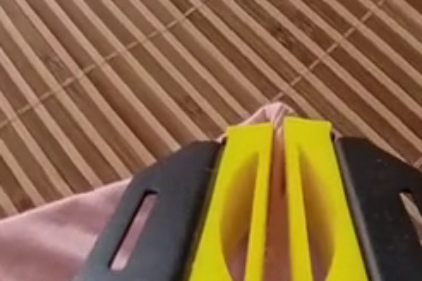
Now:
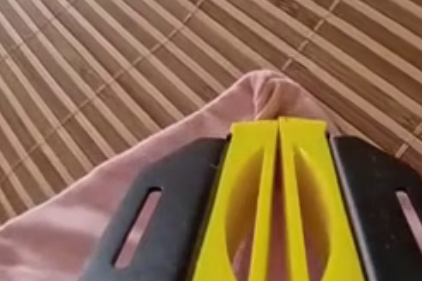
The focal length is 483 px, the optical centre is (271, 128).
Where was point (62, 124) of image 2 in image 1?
[18, 115]
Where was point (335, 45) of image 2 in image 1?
[332, 89]
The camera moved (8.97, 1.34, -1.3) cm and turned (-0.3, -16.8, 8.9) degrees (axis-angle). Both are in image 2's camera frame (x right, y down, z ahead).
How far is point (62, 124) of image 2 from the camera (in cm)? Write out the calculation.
Same point in image 1: (18, 115)
Lens distortion: too large to triangulate
Depth by eye ≈ 36.8 cm
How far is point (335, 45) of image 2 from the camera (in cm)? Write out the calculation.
Same point in image 1: (332, 89)
Lens distortion: small
With the camera's turn undone = (332, 89) rotated by (0.3, 16.8, -8.9) degrees = (478, 62)
Disparity in x = 478 − 335 = 143 px
Pixels from centre = 478 − 271 = 207 px
Depth = (focal length × move right − pixels from centre × move ahead) / disparity = (483 × 8.97 − 207 × (-1.3)) / 143 = (4332.51 − (-269.1)) / 143 = 4601.61 / 143 = 32.2 cm
